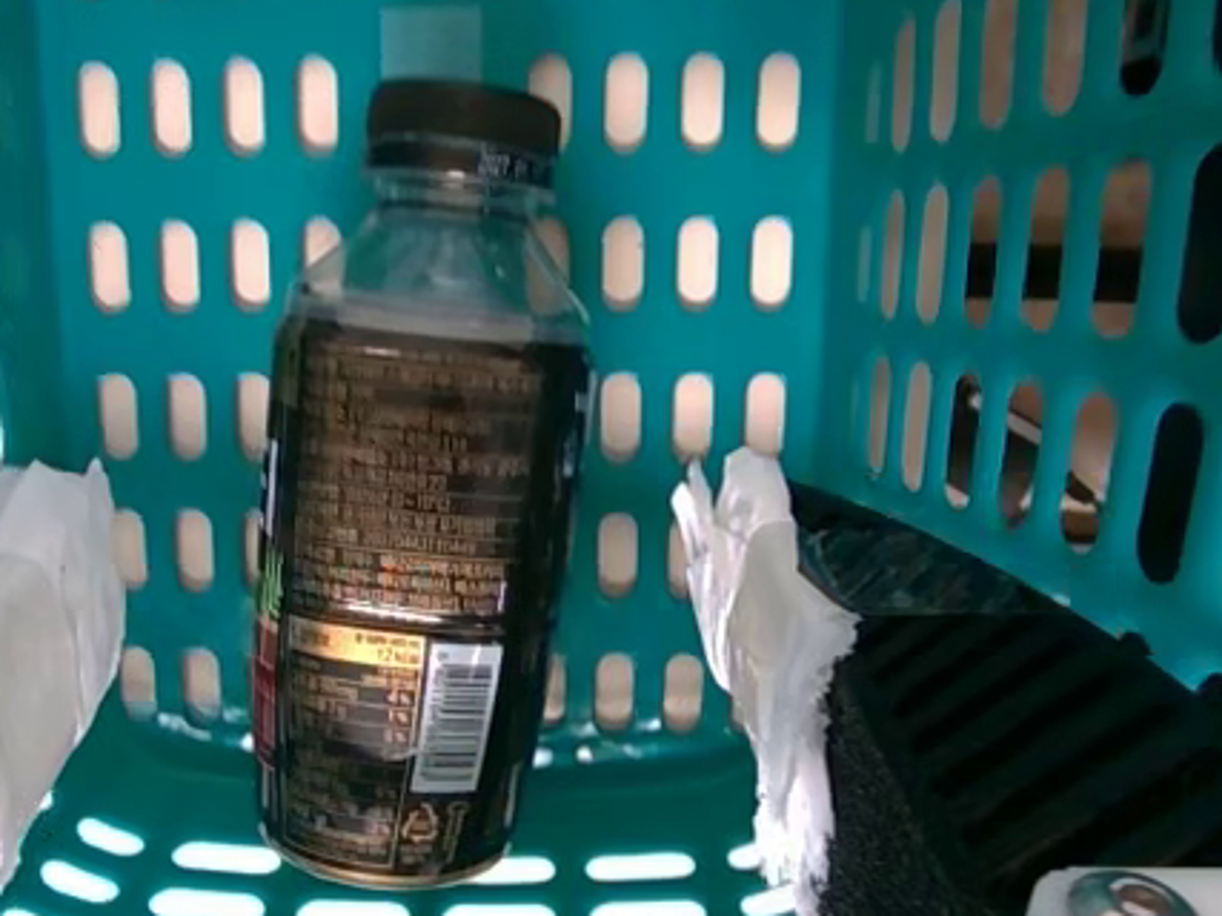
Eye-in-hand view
Looking at the coffee bottle, how wide is it? Measure in m. Leave out the unit. 0.062
Please, the length of the coffee bottle? Measure in m. Leave out the unit. 0.164
